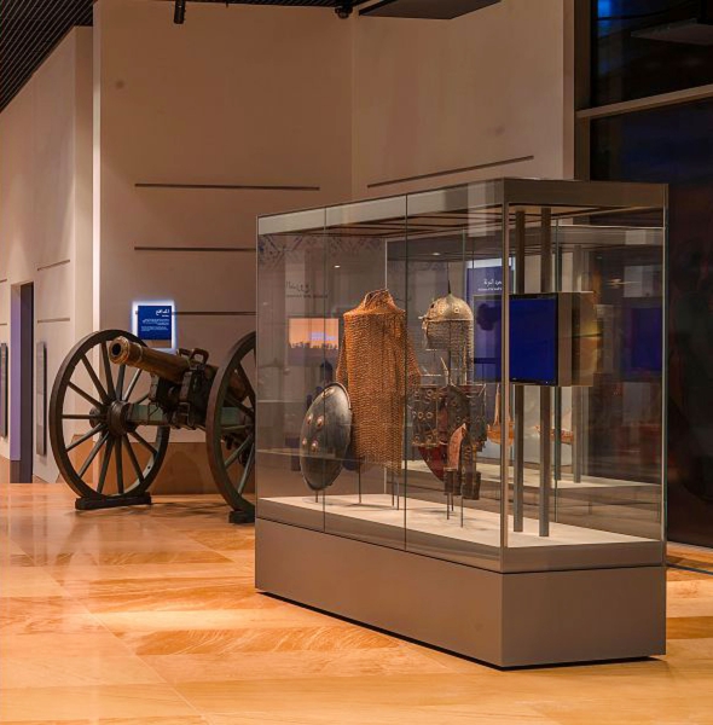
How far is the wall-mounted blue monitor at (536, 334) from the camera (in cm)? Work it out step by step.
Endpoints: (533, 294), (533, 384)
Actual size ~ 31.2 cm
Size in pixels = 384 - 294 = 90 px
Focal length ~ 1540 px
Distance = focal length * actual size / size in pixels = 1540 * 31.2 / 90 = 533.9 cm
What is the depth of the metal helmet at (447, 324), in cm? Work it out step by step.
Endpoints: (452, 293), (452, 355)
Actual size ~ 22.1 cm
Size in pixels = 355 - 293 = 62 px
Distance = focal length * actual size / size in pixels = 1540 * 22.1 / 62 = 548.9 cm
